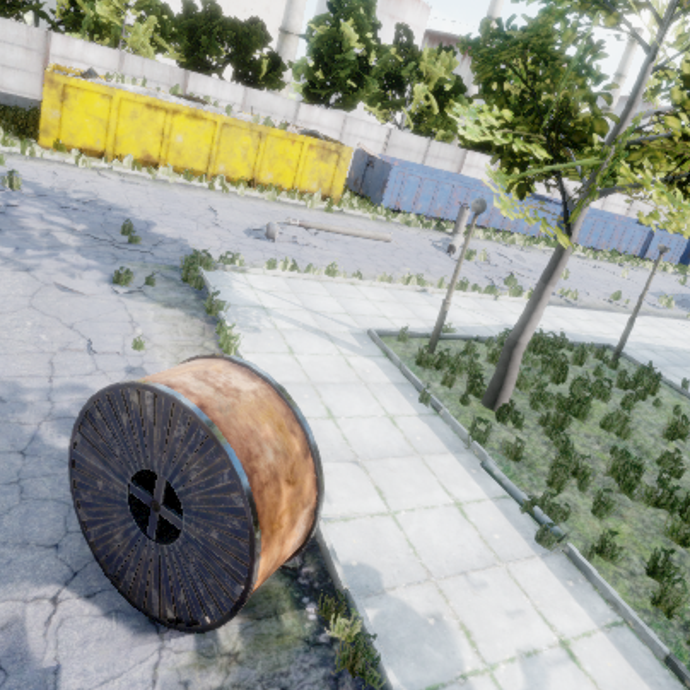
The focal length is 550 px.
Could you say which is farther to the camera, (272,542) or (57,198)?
(57,198)

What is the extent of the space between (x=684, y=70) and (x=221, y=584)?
30.2 ft

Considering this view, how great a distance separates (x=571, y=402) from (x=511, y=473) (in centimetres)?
297

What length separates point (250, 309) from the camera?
11408 millimetres

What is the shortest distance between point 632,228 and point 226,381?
117 ft

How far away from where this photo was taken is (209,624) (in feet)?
15.3

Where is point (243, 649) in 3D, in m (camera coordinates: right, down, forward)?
(-0.82, 2.52, 5.01)

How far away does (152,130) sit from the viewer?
67.2 ft

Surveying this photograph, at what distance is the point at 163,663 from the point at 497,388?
6772 mm

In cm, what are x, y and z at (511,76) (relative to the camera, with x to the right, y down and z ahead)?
(297, -479, 901)

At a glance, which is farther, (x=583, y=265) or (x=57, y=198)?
(x=583, y=265)

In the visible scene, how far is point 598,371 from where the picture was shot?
12.8 meters

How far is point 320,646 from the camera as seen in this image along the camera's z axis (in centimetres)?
519

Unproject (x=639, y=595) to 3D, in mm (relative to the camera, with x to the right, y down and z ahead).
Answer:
(3562, 2963, 6654)

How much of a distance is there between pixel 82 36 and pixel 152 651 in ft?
93.6

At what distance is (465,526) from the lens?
702 centimetres

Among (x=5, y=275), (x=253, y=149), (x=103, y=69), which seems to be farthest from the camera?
(x=103, y=69)

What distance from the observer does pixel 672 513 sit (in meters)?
8.29

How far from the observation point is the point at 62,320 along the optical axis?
9195mm

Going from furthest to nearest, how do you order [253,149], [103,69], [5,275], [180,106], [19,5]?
[19,5], [103,69], [253,149], [180,106], [5,275]

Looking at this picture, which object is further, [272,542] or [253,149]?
[253,149]

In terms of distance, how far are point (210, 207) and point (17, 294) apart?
9025mm

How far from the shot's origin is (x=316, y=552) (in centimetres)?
612
